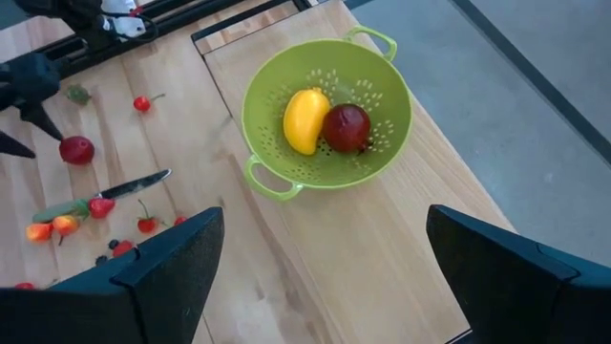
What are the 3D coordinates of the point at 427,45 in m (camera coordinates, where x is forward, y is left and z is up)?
(1.619, -0.647, 0.657)

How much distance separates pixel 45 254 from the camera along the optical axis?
465 millimetres

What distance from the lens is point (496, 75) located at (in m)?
1.527

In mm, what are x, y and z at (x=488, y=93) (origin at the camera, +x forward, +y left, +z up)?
(1494, -895, 377)

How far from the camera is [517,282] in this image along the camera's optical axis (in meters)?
0.072

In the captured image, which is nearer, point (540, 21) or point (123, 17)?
point (123, 17)

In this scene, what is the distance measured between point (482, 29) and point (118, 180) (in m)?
1.846

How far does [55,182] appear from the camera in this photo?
0.506 metres

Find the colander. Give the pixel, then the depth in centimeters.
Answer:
[325, 114], 31.1 centimeters

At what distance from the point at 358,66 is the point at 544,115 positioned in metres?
1.558

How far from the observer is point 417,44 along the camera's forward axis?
1623 mm

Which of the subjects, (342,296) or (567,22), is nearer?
(342,296)

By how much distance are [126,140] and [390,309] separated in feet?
1.593

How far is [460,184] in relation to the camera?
316 millimetres

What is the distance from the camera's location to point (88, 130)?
53.7 centimetres

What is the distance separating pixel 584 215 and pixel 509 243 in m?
1.630

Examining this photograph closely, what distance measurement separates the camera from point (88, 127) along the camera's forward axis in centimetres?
54.0

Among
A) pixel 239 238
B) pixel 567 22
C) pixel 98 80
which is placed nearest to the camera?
pixel 239 238
